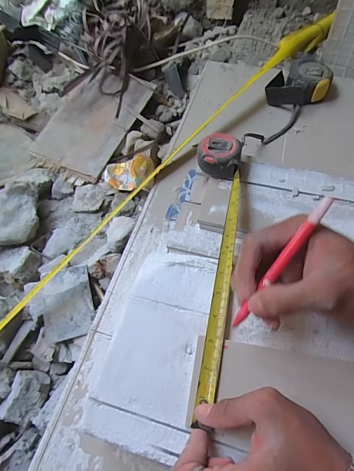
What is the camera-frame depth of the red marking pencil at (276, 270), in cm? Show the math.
Opposite edges: (330, 196), (233, 327)
Physical span parallel to the image plane: about 13.4 cm
Span in pixels = sqrt((330 - 233)^2 + (327 - 196)^2) = 163 px
Focal length: about 320 px
Distance from the camera = focal length * physical span / span in pixels = 320 * 13.4 / 163 = 26.3 cm
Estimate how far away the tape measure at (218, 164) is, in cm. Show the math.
Opposite edges: (218, 132), (214, 400)
Physical span parallel to the image plane: about 31.3 cm
Span in pixels = sqrt((218 - 214)^2 + (400 - 132)^2) = 268 px
Distance from the camera = focal length * physical span / span in pixels = 320 * 31.3 / 268 = 37.4 cm
